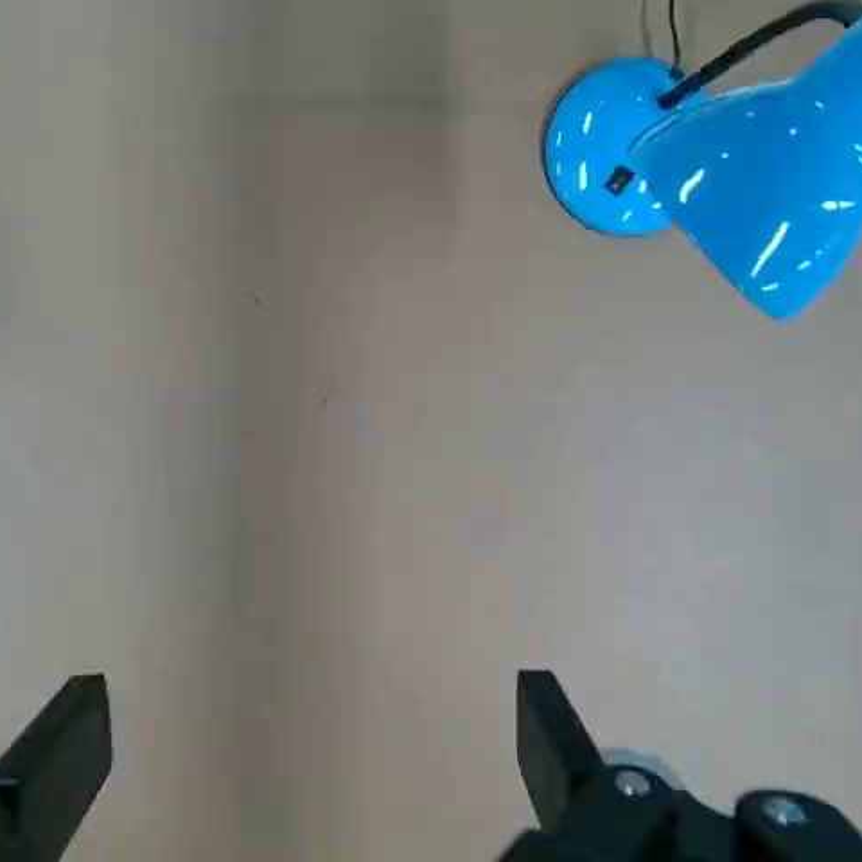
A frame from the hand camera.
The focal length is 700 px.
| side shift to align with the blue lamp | right by 165 millimeters |
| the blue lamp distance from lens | 263 millimeters |
